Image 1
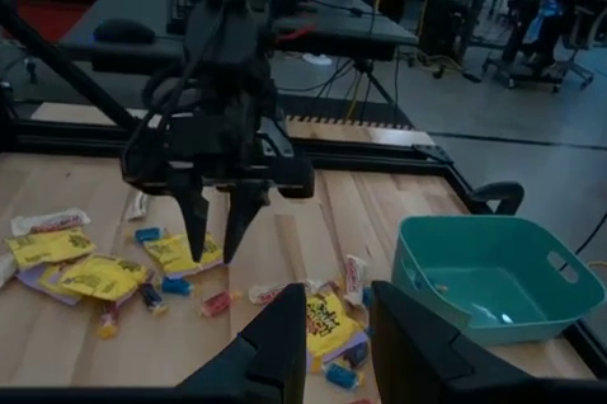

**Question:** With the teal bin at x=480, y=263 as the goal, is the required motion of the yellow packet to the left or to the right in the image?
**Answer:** right

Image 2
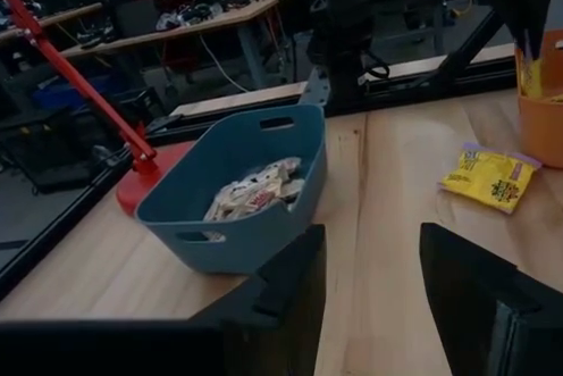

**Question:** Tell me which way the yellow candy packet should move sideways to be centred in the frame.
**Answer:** left

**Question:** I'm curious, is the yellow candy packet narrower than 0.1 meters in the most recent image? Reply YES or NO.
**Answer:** YES

